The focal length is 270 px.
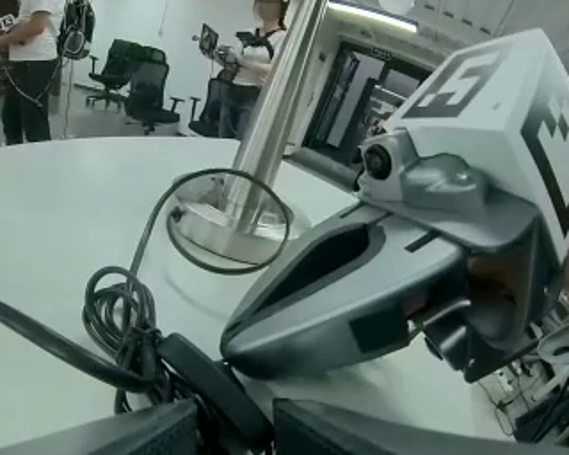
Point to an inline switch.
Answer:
(216,388)

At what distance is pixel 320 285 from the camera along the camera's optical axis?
106 millimetres

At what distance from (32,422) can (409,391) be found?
0.236m

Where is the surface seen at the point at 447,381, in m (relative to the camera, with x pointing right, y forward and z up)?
(0.152, 0.205, -0.129)

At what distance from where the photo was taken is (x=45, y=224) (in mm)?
167

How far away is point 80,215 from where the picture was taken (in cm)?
19.5

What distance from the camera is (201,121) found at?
2.987 m

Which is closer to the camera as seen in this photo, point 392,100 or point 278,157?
point 278,157

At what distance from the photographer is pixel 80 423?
0.240 ft

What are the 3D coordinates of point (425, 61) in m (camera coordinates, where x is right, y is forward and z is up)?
(2.378, 4.090, 2.763)

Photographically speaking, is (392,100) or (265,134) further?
(392,100)

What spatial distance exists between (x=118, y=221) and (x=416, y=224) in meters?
0.224

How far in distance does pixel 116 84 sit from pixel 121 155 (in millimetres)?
4339

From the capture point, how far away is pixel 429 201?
0.109m

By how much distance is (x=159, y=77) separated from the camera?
2.750 metres

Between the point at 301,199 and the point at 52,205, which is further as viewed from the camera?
the point at 301,199

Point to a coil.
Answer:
(121,313)

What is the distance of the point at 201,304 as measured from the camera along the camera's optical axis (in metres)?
0.169

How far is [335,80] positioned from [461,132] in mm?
5820
